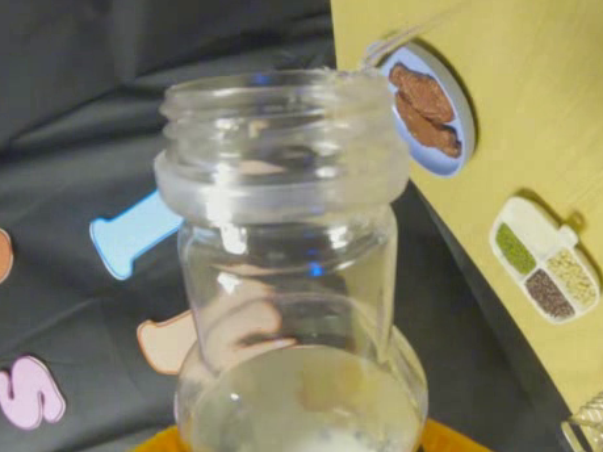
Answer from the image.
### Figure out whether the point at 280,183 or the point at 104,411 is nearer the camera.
point at 280,183

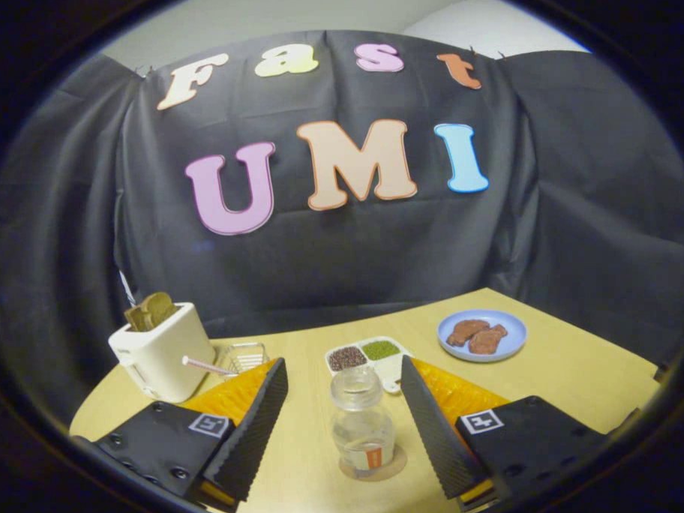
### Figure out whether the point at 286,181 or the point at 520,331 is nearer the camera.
point at 520,331

